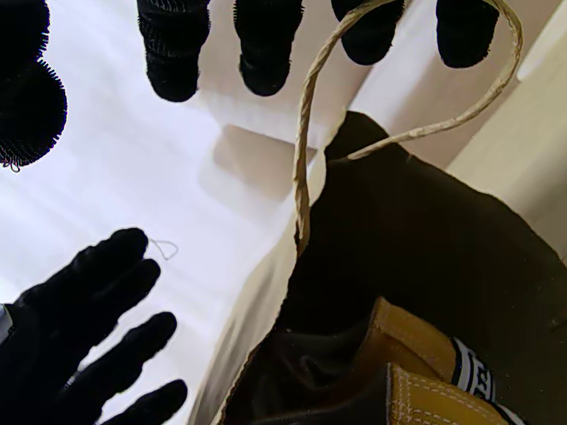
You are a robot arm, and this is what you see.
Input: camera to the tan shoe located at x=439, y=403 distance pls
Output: ~13.9cm
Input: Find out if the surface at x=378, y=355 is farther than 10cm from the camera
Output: Yes
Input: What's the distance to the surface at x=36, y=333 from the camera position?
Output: ~14.7cm
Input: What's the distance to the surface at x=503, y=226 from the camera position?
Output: ~21.9cm
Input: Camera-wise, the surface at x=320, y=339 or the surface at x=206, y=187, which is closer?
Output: The surface at x=320, y=339
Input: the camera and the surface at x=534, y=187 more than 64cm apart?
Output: No
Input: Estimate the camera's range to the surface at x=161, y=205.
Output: ~57.1cm
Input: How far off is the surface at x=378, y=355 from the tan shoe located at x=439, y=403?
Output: ~5.2cm
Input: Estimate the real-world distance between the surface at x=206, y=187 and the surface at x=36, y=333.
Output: ~41.4cm
